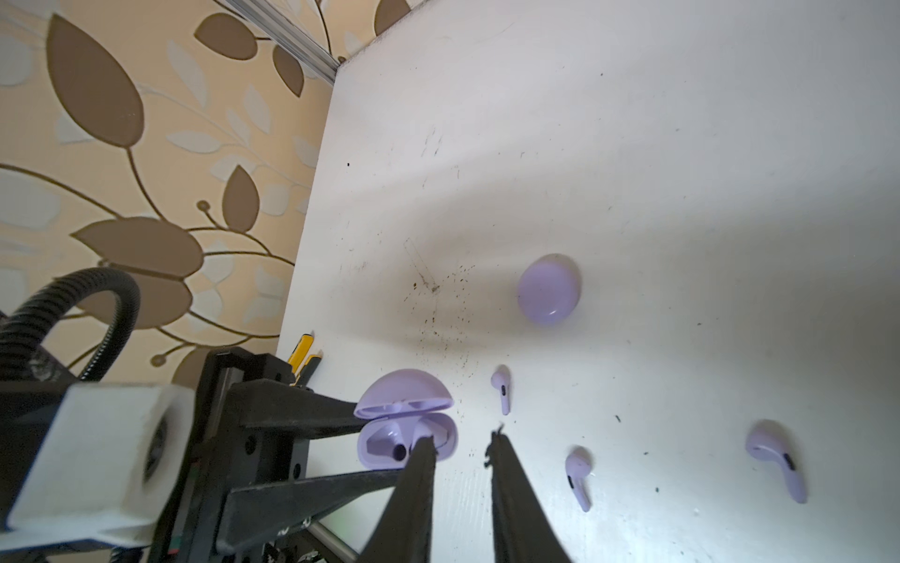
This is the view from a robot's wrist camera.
Question: Taking x to grow rightward, would the offset dx = x_centre - x_object for the tiny pale-lavender plastic earbud located at x=767, y=446 be negative or positive?
Answer: Negative.

Question: Which way should the gripper move sideways to bump into the tiny pale-lavender plastic earbud located at x=767, y=446, left or right, from the camera's view?
Answer: Right.

